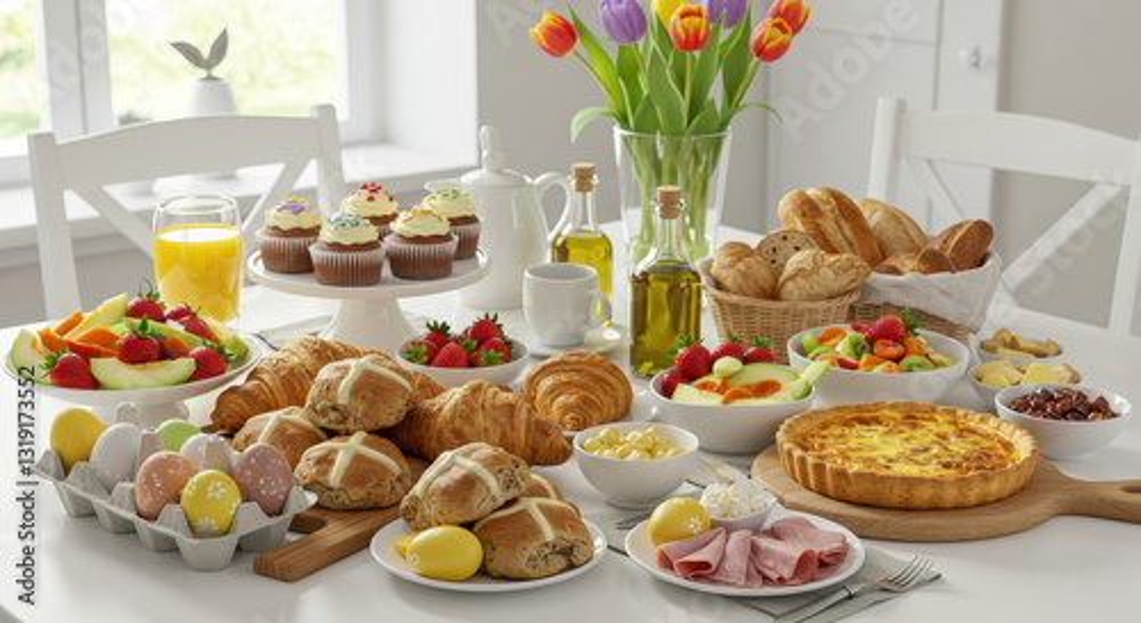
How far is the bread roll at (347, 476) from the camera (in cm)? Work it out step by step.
Edge pixels: (294, 470), (412, 470)
Actual size: about 10.6 cm
Apparent size = 412 - 294 = 118 px
Focal length: about 1430 px
Depth = focal length * actual size / apparent size = 1430 * 10.6 / 118 = 128.5 cm
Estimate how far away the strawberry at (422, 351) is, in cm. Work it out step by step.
Edge pixels: (401, 351), (437, 353)
Actual size: about 3.9 cm
Apparent size = sqrt((437 - 401)^2 + (353 - 351)^2) = 36 px
Depth = focal length * actual size / apparent size = 1430 * 3.9 / 36 = 154.9 cm
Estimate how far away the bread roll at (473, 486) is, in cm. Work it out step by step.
Edge pixels: (405, 522), (519, 457)
Actual size: about 10.8 cm
Apparent size = sqrt((519 - 405)^2 + (522 - 457)^2) = 131 px
Depth = focal length * actual size / apparent size = 1430 * 10.8 / 131 = 117.9 cm
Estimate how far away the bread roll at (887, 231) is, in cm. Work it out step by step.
Edge pixels: (867, 198), (897, 254)
Actual size: about 8.4 cm
Apparent size = sqrt((897 - 867)^2 + (254 - 198)^2) = 64 px
Depth = focal length * actual size / apparent size = 1430 * 8.4 / 64 = 187.7 cm
